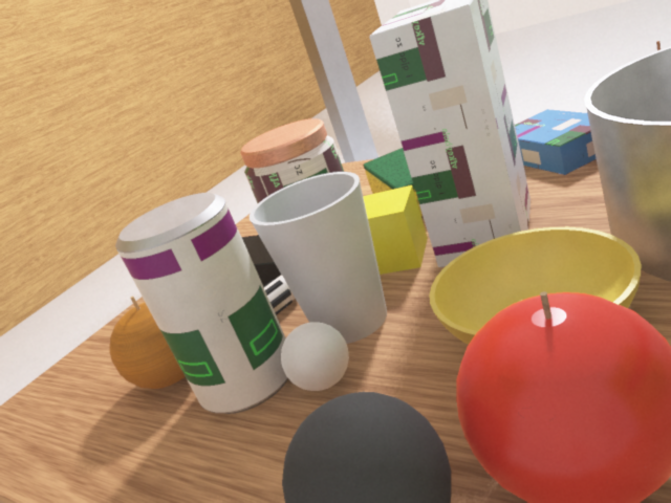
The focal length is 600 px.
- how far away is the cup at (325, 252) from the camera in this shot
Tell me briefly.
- Roughly 35.7 centimetres from the viewpoint.
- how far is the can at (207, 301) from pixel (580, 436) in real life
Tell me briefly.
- Close to 20.4 centimetres.
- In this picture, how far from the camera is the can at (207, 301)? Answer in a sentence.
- It's roughly 33.1 centimetres from the lens.
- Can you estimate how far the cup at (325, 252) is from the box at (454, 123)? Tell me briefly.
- Around 11.9 centimetres.
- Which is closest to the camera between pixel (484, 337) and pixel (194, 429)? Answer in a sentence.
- It looks like pixel (484, 337) is nearer.
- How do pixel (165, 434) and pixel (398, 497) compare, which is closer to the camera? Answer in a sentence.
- Pixel (398, 497) sits closer.
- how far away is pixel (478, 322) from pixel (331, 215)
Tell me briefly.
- ~10.7 centimetres
